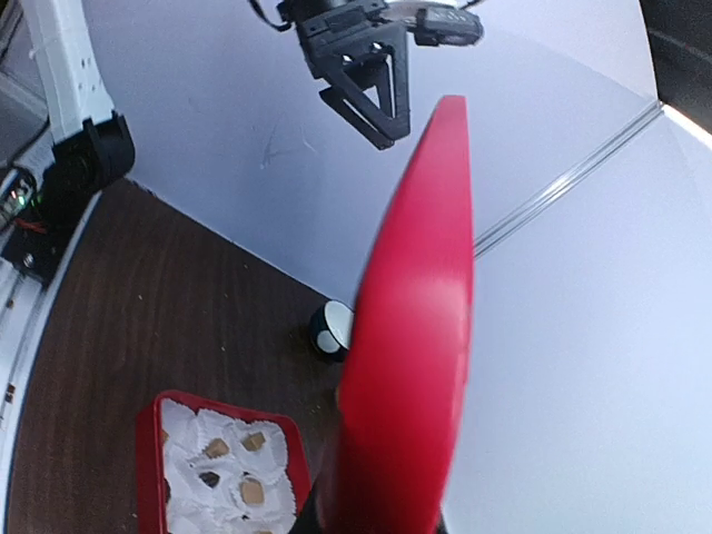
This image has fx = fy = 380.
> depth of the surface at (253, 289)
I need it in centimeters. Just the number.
61.7
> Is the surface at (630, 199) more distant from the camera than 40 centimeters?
Yes
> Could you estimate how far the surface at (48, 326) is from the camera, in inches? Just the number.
11.3
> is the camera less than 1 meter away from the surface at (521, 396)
Yes
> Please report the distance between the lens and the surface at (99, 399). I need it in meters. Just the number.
0.297
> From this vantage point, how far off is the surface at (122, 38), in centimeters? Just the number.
40.8
